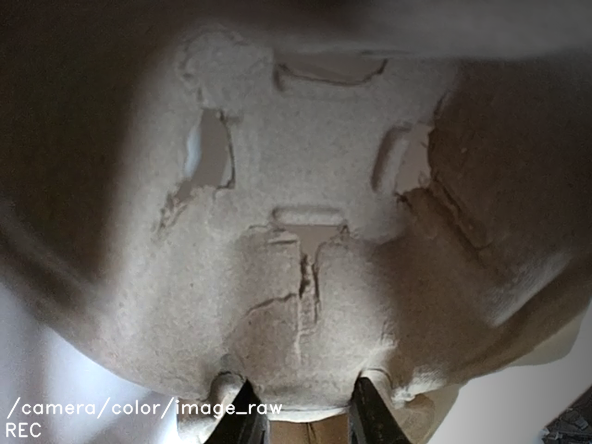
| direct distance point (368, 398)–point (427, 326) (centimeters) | 2.7 |
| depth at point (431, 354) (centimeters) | 8.2 |
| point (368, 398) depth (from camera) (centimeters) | 7.6 |
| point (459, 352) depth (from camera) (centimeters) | 8.2 |
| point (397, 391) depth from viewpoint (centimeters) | 8.0 |
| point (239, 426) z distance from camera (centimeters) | 6.4 |
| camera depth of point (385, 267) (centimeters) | 8.6 |
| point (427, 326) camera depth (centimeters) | 8.3 |
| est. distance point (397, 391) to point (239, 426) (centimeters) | 4.6 |
